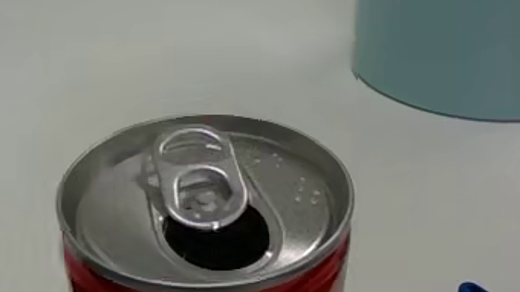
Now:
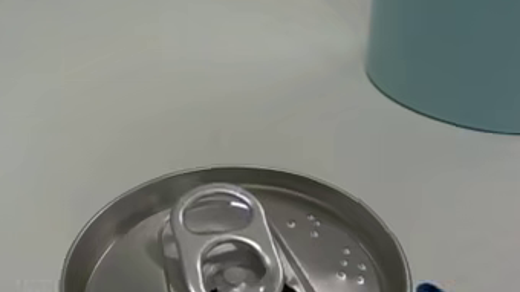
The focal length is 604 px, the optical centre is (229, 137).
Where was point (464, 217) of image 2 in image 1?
[438, 195]
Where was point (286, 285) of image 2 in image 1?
[249, 204]
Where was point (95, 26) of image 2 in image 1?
[92, 21]
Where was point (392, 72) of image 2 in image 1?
[375, 63]
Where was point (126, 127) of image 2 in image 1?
[120, 113]
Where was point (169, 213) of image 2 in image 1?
[152, 150]
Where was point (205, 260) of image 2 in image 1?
[182, 187]
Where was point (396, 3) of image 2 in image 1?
out of view
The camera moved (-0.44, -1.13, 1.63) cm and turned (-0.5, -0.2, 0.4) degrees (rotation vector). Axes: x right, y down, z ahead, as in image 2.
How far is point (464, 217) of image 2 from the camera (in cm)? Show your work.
Match in image 1: (438, 195)
Lens distortion: small
With the camera's turn undone = (438, 195) rotated by (0.5, 0.2, -0.4) degrees = (441, 188)
Shift in y = 188 - 217 = -29 px
Pixels from centre = 188 - 137 = 51 px
Depth = (focal length * move down - pixels from centre * move ahead) / shift = (604 * (-1.13) - 51 * 1.63) / (-29) = (-682.52 - 83.13) / (-29) = -765.65 / (-29) = 26.4 cm
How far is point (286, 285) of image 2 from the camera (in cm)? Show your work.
Match in image 1: (249, 204)
Lens distortion: small
With the camera's turn undone = (249, 204) rotated by (0.5, 0.2, -0.4) degrees = (252, 199)
Shift in y = 199 - 285 = -86 px
Pixels from centre = 199 - 137 = 62 px
Depth = (focal length * move down - pixels from centre * move ahead) / shift = (604 * (-1.13) - 62 * 1.63) / (-86) = (-682.52 - 101.06) / (-86) = -783.58 / (-86) = 9.1 cm
